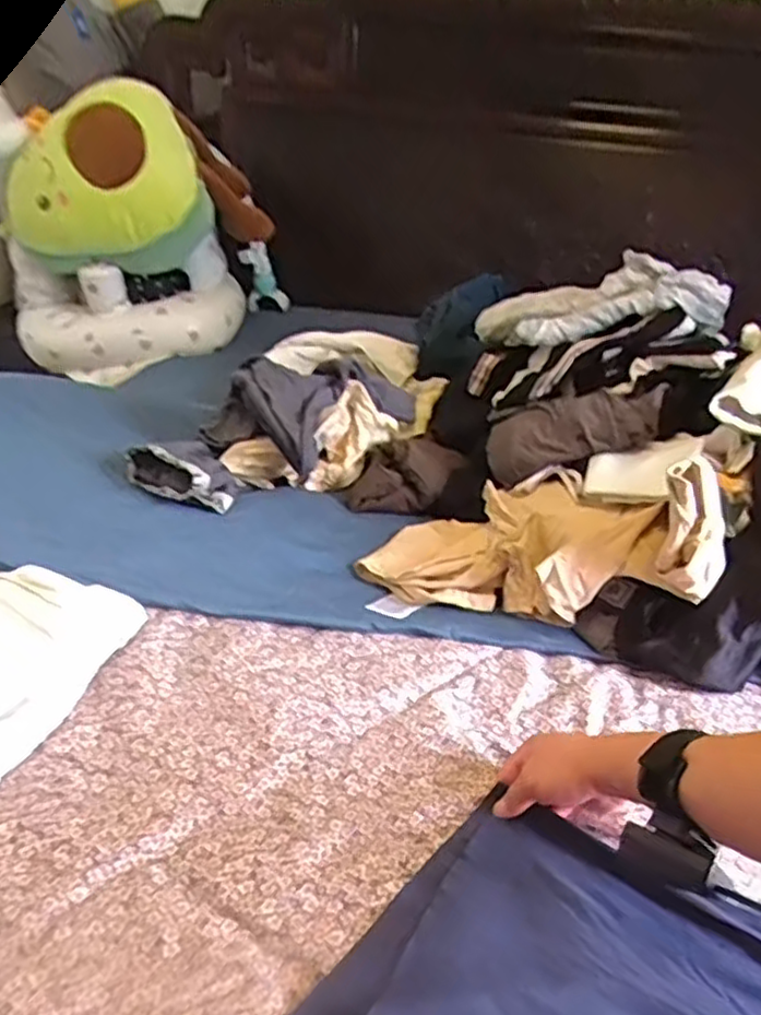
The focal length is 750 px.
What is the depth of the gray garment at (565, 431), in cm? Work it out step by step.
Edges: (485, 457), (662, 404)
True span ~ 21.9 cm
Span in pixels = sqrt((662 - 485)**2 + (457 - 404)**2) = 185 px
Depth = focal length * true span / span in pixels = 750 * 21.9 / 185 = 88.8 cm
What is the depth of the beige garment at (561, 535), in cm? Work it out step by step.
Edges: (360, 578), (724, 516)
True span ~ 40.1 cm
Span in pixels = sqrt((724 - 360)**2 + (578 - 516)**2) = 369 px
Depth = focal length * true span / span in pixels = 750 * 40.1 / 369 = 81.5 cm
